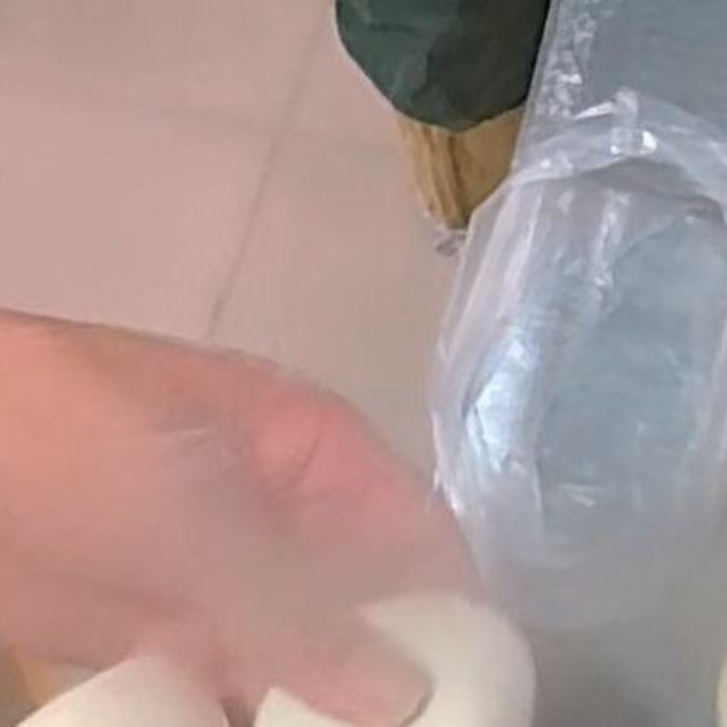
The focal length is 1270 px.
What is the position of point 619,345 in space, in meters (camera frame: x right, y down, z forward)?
(0.125, -0.009, 0.615)

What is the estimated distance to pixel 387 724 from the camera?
282mm

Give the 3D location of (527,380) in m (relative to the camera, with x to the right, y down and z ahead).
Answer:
(0.079, 0.008, 0.612)

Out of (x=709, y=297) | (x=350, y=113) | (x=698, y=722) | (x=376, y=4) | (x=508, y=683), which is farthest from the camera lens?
(x=350, y=113)

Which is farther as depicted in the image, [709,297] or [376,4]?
[376,4]

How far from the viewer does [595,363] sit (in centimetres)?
61.4

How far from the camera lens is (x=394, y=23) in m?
1.030

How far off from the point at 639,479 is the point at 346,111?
1082 mm

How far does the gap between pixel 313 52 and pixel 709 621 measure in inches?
46.61

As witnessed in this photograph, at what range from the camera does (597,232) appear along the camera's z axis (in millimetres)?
627

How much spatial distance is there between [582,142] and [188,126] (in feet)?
3.687

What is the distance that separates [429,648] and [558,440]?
31.7cm

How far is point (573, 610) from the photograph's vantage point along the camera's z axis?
22.90 inches

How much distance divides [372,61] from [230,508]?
887 mm

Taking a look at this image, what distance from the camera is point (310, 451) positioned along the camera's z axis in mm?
310

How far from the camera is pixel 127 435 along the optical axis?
0.907ft

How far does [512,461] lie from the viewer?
0.603 metres

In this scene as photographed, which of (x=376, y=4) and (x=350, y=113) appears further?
(x=350, y=113)

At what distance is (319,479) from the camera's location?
0.310 meters

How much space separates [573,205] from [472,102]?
512 mm

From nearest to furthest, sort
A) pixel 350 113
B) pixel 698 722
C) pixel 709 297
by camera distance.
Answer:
pixel 698 722, pixel 709 297, pixel 350 113

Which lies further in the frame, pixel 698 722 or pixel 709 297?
pixel 709 297

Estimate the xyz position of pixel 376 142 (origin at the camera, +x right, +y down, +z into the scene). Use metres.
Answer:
(0.016, -0.281, 1.596)
